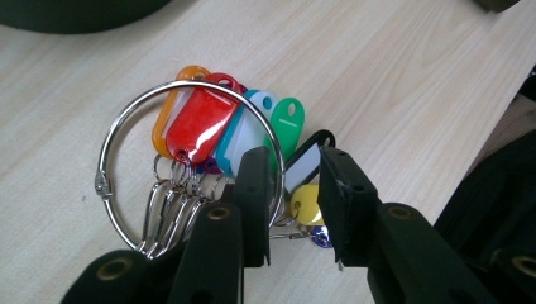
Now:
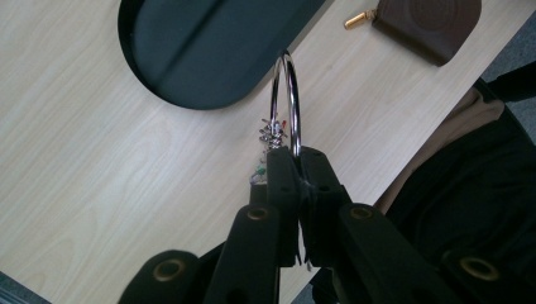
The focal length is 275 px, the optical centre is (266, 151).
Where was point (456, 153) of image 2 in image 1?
[506, 171]
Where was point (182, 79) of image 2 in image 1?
out of view
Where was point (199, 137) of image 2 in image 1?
[18, 92]
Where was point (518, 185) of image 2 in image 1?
out of view
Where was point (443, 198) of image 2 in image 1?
[507, 243]
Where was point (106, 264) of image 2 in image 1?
out of view
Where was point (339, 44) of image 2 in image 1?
out of view
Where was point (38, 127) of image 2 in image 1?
out of view
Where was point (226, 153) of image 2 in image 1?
[92, 138]
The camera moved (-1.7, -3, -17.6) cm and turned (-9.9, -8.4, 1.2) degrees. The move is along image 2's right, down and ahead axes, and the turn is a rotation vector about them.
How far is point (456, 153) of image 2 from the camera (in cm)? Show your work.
In image 1: (506, 171)
Lens distortion: small
With the camera's turn undone = (506, 171) rotated by (9.9, 8.4, -1.2) degrees = (589, 116)
Disparity in x = 589 - 456 = 133 px
Pixels from centre = 589 - 266 = 323 px
Depth = (focal length * move right - pixels from centre * move ahead) / disparity = (275 * (-1.7) - 323 * (-17.6)) / 133 = (-467.5 - (-5684.8)) / 133 = 5217.3 / 133 = 39.2 cm
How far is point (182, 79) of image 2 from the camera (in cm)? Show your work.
In image 1: out of view, so can't triangulate
Estimated depth: about 29.7 cm
